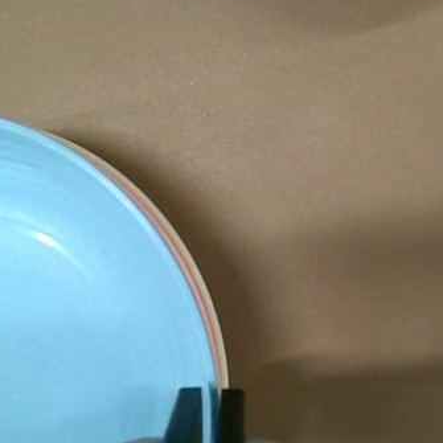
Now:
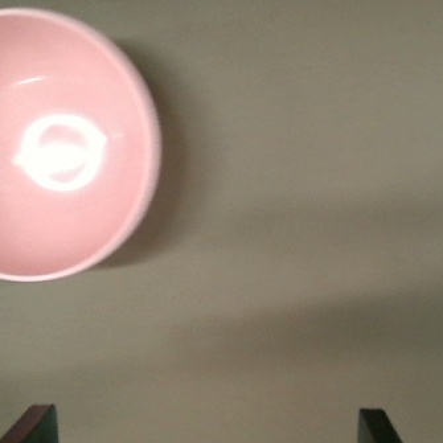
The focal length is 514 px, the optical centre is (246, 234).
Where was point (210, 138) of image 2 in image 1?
out of view
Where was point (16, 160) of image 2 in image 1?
out of view
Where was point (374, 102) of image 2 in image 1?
out of view
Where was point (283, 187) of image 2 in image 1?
out of view
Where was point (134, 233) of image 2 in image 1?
out of view
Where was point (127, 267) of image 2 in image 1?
out of view
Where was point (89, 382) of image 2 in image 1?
out of view
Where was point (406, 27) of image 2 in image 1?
out of view
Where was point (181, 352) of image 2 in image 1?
out of view
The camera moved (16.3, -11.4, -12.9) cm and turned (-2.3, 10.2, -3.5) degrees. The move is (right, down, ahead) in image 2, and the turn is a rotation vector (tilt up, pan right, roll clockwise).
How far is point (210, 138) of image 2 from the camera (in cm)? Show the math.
Same point in image 1: out of view, so can't triangulate
Depth ≈ 31.2 cm
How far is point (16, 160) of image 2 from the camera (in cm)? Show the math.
Same point in image 1: out of view, so can't triangulate
Depth ≈ 30.2 cm
